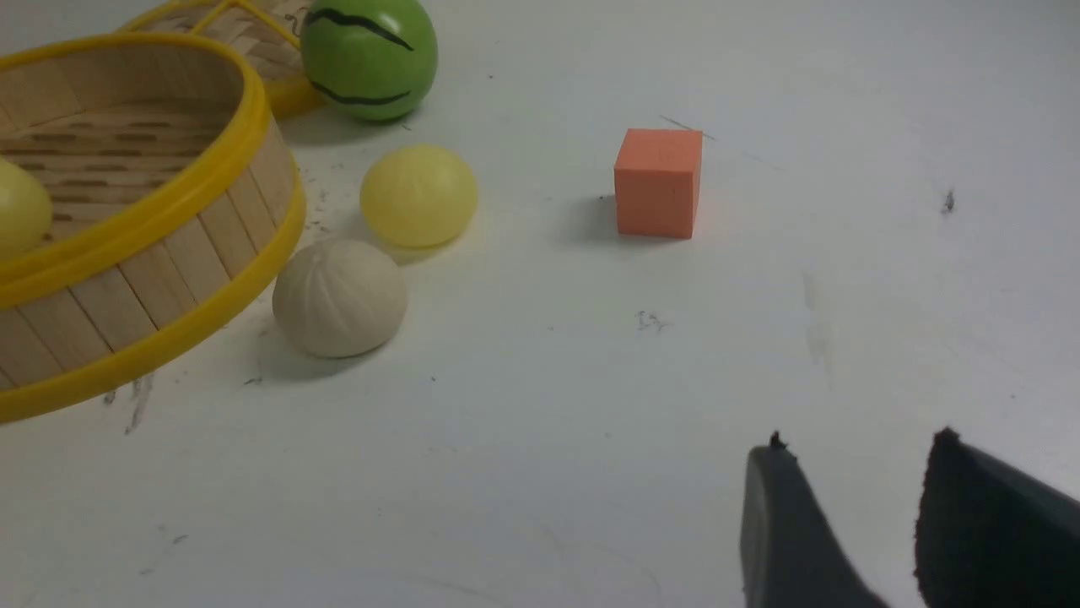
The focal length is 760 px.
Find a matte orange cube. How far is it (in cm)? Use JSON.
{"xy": [658, 181], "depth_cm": 32.8}
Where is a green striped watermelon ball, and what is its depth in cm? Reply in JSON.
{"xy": [369, 54], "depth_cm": 41.0}
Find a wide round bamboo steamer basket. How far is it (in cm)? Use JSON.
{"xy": [170, 212], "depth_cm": 29.7}
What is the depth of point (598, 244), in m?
0.35
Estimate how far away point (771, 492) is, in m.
0.10
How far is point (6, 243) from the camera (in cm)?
30.3
